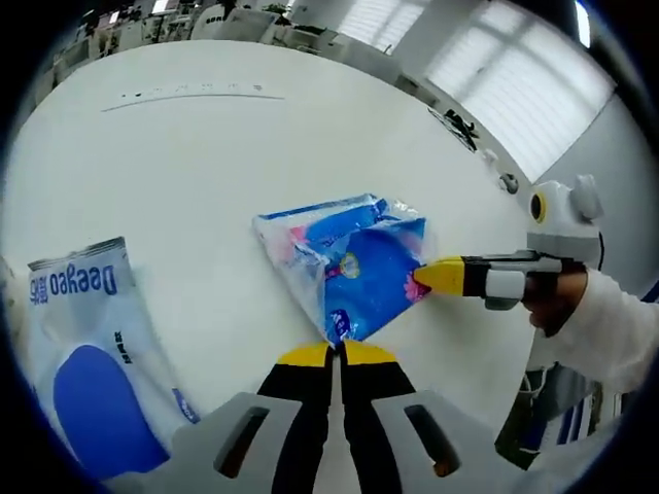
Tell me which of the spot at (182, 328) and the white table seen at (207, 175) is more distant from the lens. The white table seen at (207, 175).
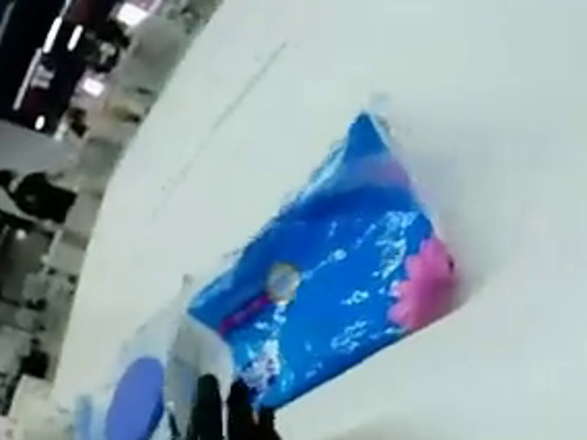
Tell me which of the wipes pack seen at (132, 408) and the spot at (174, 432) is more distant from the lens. The wipes pack seen at (132, 408).
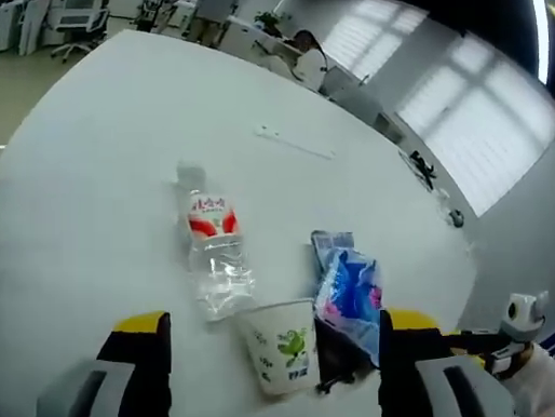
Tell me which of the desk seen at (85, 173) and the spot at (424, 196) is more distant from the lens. The spot at (424, 196).
